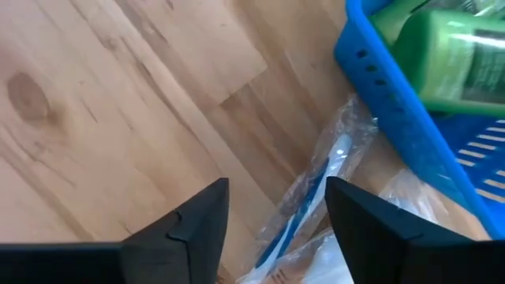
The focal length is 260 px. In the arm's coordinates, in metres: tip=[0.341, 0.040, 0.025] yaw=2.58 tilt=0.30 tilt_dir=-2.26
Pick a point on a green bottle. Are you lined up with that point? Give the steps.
Green bottle: at (458, 55)
Going straight down, the gripper lands at: (274, 172)
Gap right in the image ≈ 0.063 m
Gap up in the image ≈ 0.052 m
Image right, in the arm's axes = (cos(yaw), sin(yaw)) = (cos(2.58), sin(2.58)) = (-0.846, 0.533)
Image up, in the arm's axes = (-sin(yaw), cos(yaw)) = (-0.533, -0.846)
Move = gap right · image right + gap up · image up = 0.063 · (-0.846, 0.533) + 0.052 · (-0.533, -0.846) = (-0.081, -0.010) m
Target = tip + move = (0.341, 0.040) + (-0.081, -0.010) = (0.260, 0.030) m
Length of the move = √((-0.081)² + (-0.010)²) = 0.082 m
Lined up (within 0.02 m)? 0.082 ≥ 0.02, so no
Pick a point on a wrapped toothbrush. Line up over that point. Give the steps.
Wrapped toothbrush: at (304, 208)
Going straight down, the gripper lands at: (274, 172)
Gap right in the image ≈ 0.017 m
Gap up in the image ≈ -0.019 m
Image right, in the arm's axes = (cos(yaw), sin(yaw)) = (cos(2.58), sin(2.58)) = (-0.846, 0.533)
Image up, in the arm's axes = (-sin(yaw), cos(yaw)) = (-0.533, -0.846)
Move = gap right · image right + gap up · image up = 0.017 · (-0.846, 0.533) + (-0.019) · (-0.533, -0.846) = (-0.004, 0.025) m
Target = tip + move = (0.341, 0.040) + (-0.004, 0.025) = (0.337, 0.065) m
Length of the move = √((-0.004)² + 0.025²) = 0.025 m
Lined up already (within 0.02 m)? 0.025 ≥ 0.02, so no
